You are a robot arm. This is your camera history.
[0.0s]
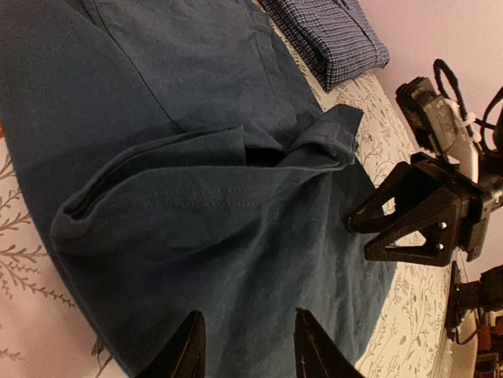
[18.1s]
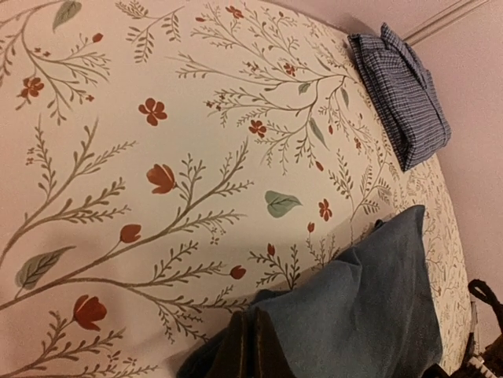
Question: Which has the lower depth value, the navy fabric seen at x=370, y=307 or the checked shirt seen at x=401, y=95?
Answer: The navy fabric is in front.

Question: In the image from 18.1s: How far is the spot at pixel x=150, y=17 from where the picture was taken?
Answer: That's 15.6 cm.

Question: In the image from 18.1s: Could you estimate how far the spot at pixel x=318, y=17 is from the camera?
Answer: Depth: 34.1 cm.

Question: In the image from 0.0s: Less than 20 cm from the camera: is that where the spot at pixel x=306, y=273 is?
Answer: Yes

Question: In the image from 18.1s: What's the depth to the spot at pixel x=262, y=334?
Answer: It's about 7.4 cm away.

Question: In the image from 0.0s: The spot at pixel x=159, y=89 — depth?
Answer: Its depth is about 15.6 cm.

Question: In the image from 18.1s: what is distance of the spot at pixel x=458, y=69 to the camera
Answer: It's roughly 46.3 cm from the lens.

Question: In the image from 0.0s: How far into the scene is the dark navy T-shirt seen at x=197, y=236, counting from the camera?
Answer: It's roughly 12.9 cm from the lens.

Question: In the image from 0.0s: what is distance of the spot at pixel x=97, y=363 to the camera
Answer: Somewhere near 9.2 cm.

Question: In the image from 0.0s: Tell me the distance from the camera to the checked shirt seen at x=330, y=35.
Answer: 29.4 cm or so.

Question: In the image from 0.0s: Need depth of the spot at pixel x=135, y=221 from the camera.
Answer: 10.8 cm.

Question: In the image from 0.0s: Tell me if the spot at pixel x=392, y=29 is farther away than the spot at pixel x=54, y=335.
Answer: Yes

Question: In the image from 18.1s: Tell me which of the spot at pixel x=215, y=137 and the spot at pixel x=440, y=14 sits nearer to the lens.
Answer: The spot at pixel x=215, y=137, by the look of it.

